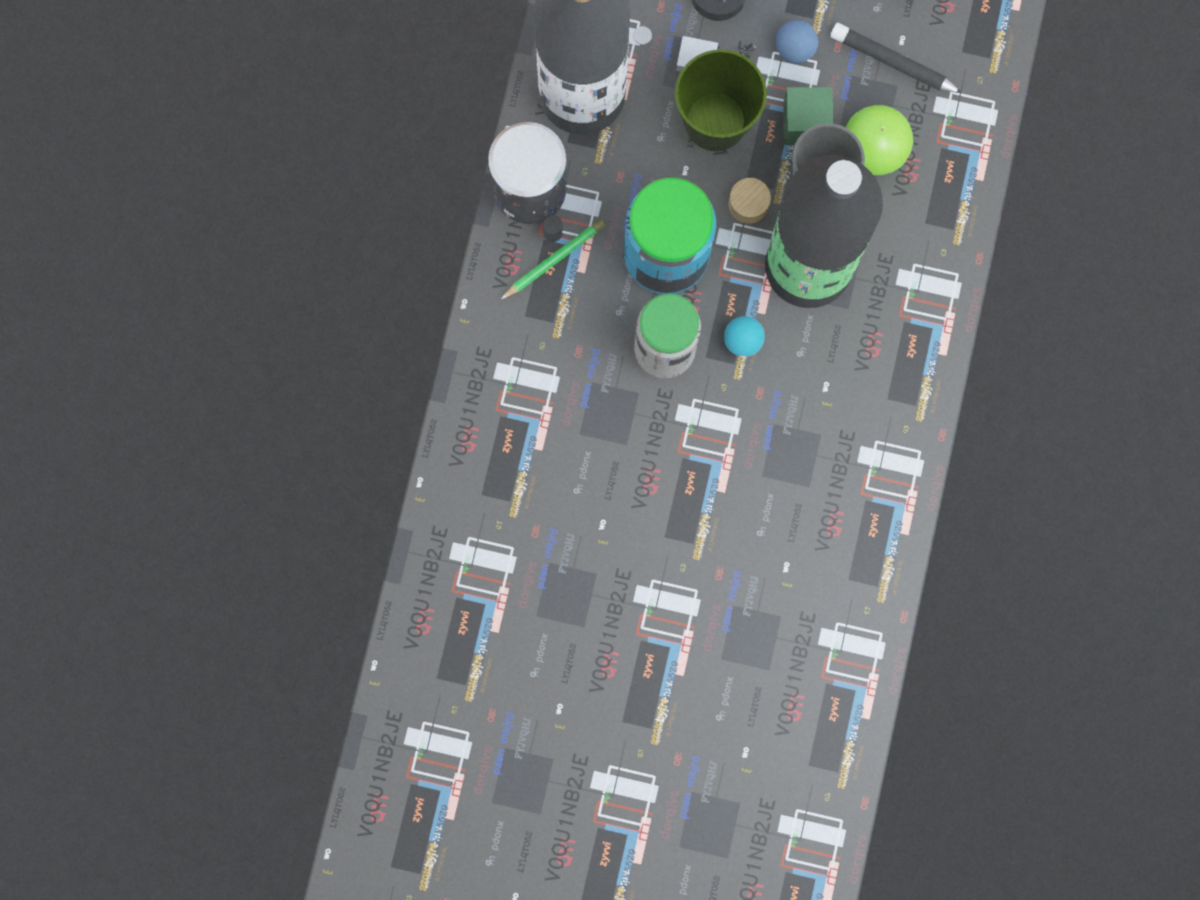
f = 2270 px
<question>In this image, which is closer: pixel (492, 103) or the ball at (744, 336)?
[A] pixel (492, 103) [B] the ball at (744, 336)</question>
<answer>B</answer>
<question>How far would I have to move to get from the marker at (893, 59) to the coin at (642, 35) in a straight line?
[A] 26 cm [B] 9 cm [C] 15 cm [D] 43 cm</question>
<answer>A</answer>
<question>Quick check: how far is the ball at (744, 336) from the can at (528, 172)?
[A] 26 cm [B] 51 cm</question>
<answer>A</answer>
